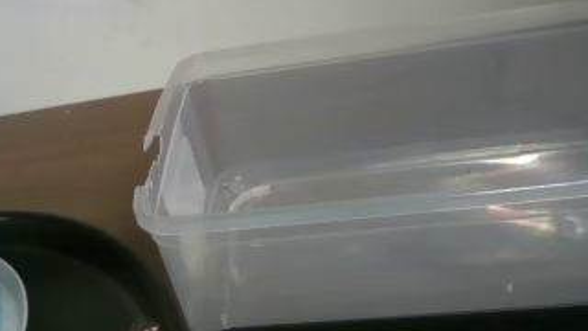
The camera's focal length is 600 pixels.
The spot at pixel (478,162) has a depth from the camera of 17 inches.
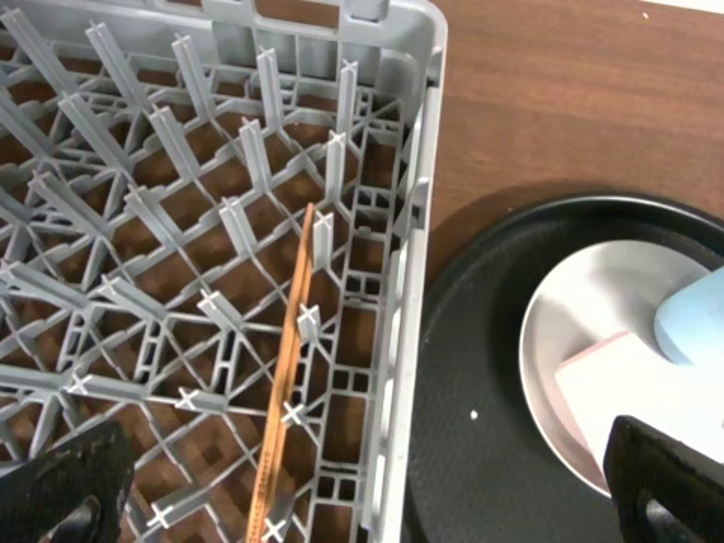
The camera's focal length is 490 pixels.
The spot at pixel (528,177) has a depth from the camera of 16 inches.
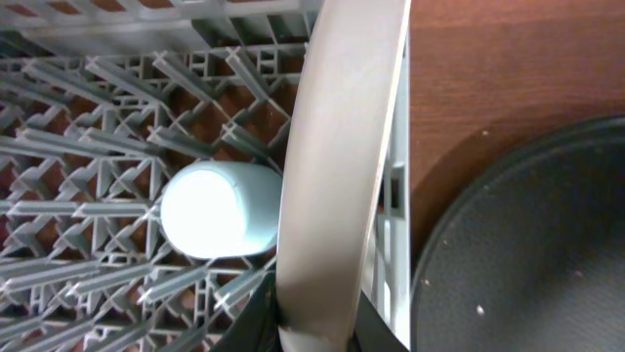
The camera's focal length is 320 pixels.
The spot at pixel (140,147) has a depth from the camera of 11 inches.
